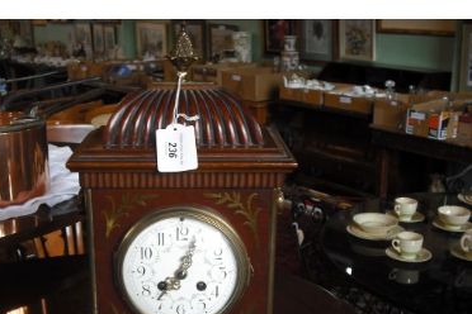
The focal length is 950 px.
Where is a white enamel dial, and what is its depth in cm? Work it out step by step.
Position in the image: (182, 267)
Edges: (118, 275), (246, 258)
Span in the image = sqrt((246 - 118)^2 + (275 - 258)^2) = 129 px
Physical span ≈ 15.4 cm
Distance from the camera = focal length * physical span / span in the image = 950 * 15.4 / 129 = 113.4 cm
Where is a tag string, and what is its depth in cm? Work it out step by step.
Position in the image: (177, 103)
Edges: (179, 72), (182, 117)
Span in the image = sqrt((182 - 179)^2 + (117 - 72)^2) = 45 px
Physical span ≈ 5.2 cm
Distance from the camera = focal length * physical span / span in the image = 950 * 5.2 / 45 = 109.8 cm
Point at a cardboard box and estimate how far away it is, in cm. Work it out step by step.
Position in the image: (254, 82)
Edges: (222, 81), (283, 84)
Span in the image = sqrt((283 - 222)^2 + (84 - 81)^2) = 61 px
Physical span ≈ 28.5 cm
Distance from the camera = focal length * physical span / span in the image = 950 * 28.5 / 61 = 443.9 cm
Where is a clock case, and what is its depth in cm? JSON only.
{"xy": [144, 193], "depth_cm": 111.6}
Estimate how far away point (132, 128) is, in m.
1.109
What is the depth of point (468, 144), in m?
3.147
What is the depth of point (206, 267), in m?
1.135
